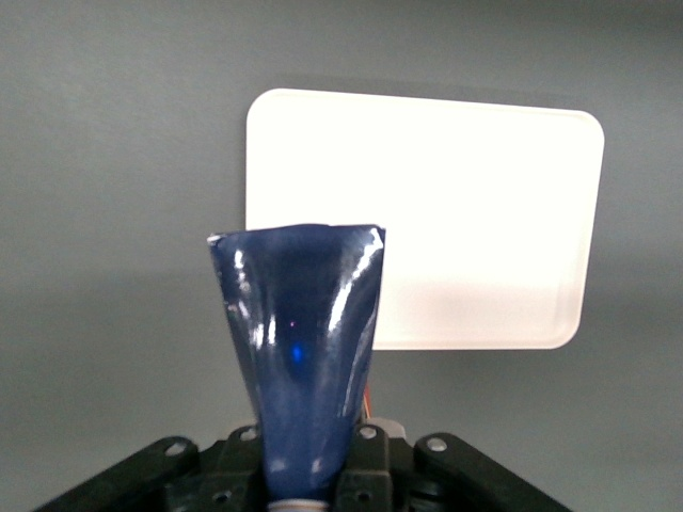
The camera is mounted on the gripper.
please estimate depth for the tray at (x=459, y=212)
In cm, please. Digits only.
41.4
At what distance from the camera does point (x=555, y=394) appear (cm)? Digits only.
46.1
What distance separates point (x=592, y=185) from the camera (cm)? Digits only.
42.4
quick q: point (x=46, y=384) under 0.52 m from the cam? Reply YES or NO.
YES
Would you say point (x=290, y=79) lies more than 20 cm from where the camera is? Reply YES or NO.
YES
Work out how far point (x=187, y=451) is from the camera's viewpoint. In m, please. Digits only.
0.109
